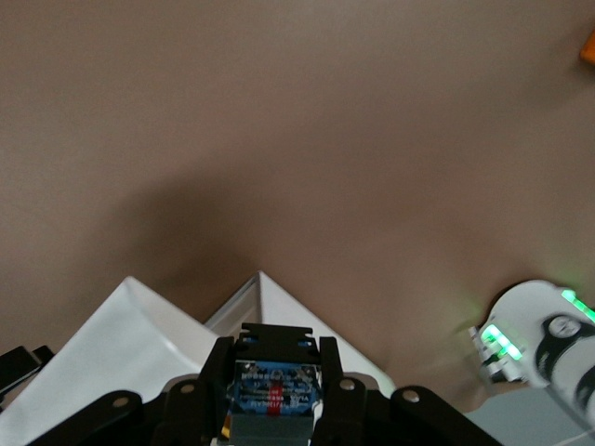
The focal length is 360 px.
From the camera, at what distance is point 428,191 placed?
1.898 ft

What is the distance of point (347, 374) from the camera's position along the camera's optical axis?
12.7cm

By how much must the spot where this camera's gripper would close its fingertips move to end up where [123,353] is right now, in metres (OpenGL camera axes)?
(-0.158, -0.064, -0.177)

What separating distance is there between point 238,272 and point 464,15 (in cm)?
50.1

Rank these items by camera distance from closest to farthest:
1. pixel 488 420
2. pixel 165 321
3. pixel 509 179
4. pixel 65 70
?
pixel 165 321
pixel 65 70
pixel 509 179
pixel 488 420

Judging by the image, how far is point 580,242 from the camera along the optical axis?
0.65 metres

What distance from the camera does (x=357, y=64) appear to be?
19.58 inches

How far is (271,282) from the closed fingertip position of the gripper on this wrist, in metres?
0.42

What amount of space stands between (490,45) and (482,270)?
37.2 cm

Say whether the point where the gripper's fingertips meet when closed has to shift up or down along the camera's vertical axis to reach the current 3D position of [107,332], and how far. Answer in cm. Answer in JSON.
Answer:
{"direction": "down", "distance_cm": 4.4}

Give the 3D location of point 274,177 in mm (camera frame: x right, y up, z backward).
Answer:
(-38, 70, -541)

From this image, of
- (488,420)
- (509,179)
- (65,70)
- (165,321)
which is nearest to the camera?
(165,321)

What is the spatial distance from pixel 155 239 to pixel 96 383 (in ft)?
0.80

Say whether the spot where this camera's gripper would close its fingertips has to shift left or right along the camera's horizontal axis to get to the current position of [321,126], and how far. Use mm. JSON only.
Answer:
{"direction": "right", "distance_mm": 42}

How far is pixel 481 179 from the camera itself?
22.91 inches

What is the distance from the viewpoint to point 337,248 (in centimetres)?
59.6

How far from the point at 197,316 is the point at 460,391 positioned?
1.867 feet

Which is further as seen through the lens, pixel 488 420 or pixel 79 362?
pixel 488 420

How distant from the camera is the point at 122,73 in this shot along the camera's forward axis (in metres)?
0.47

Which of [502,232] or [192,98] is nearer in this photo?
[192,98]

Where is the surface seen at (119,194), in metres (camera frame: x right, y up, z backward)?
(-0.263, 0.044, -0.522)

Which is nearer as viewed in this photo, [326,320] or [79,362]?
[79,362]

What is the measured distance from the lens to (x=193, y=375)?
0.14 meters

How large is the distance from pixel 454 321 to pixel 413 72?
45.5cm

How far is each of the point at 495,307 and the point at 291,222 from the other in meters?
0.42

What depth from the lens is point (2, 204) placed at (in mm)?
507

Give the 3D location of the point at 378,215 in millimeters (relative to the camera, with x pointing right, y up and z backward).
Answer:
(128, 15, -583)
